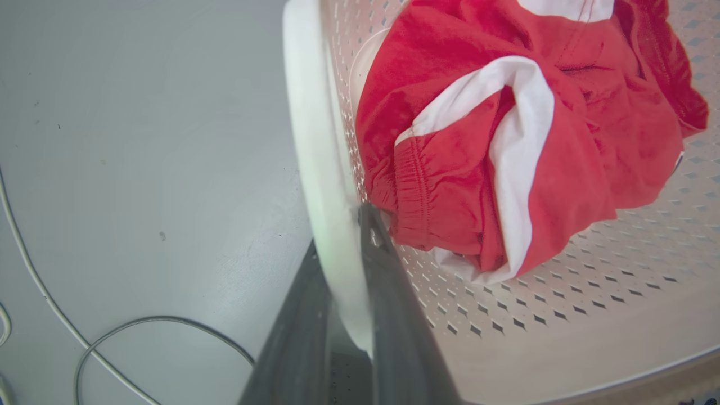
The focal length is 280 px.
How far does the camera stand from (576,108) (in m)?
0.191
